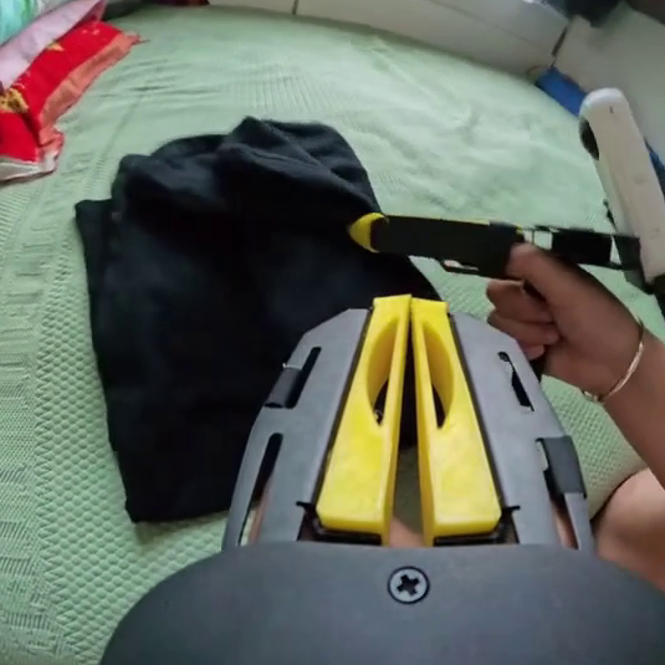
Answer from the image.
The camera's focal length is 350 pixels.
**Question:** How far back from the lens is the spot at pixel (197, 347)? Round it.
**Answer:** The camera is 22 cm from the spot at pixel (197, 347).

**Question:** How far back from the lens is the spot at pixel (142, 197)? Round it.
**Answer:** The camera is 26 cm from the spot at pixel (142, 197).

**Question:** How far back from the lens is the spot at pixel (454, 426)? Round it.
**Answer:** The camera is 8 cm from the spot at pixel (454, 426).

**Question:** How far back from the lens is the spot at pixel (608, 313)? Round it.
**Answer:** The camera is 15 cm from the spot at pixel (608, 313).

